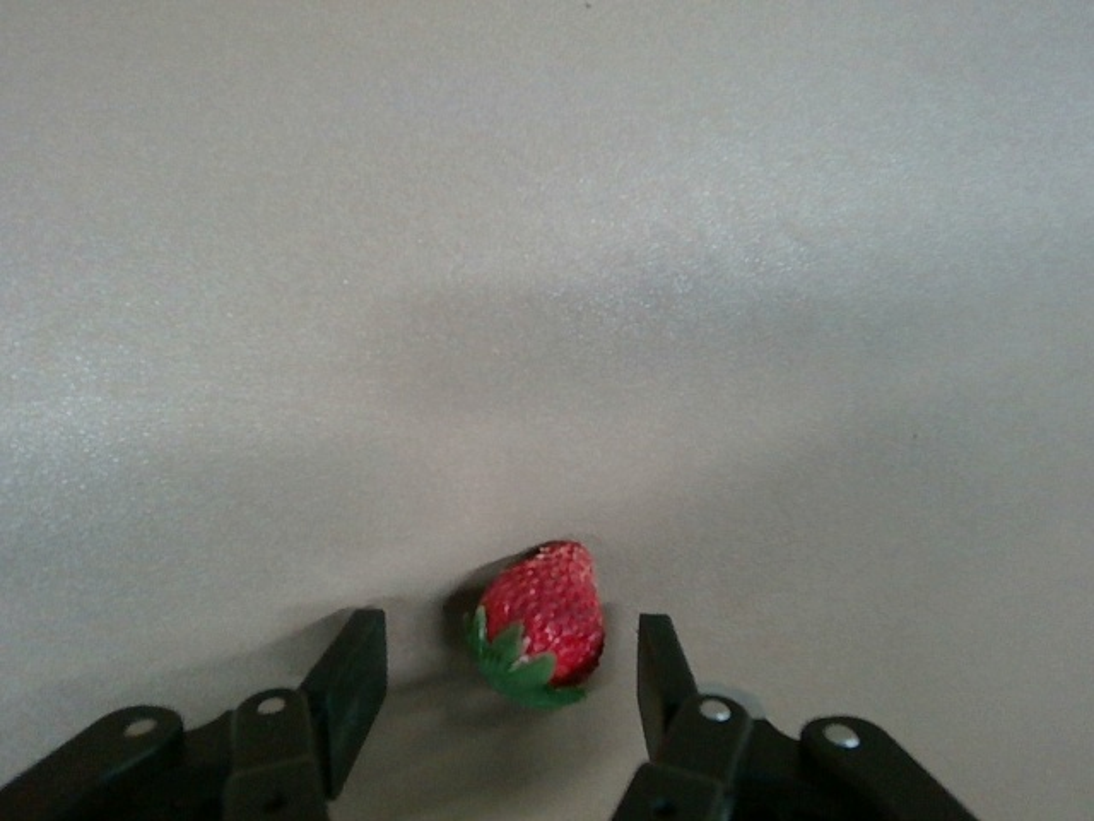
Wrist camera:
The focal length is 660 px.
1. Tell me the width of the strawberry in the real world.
Probably around 1.2 inches.
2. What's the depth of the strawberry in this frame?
I'd estimate 5.6 inches.
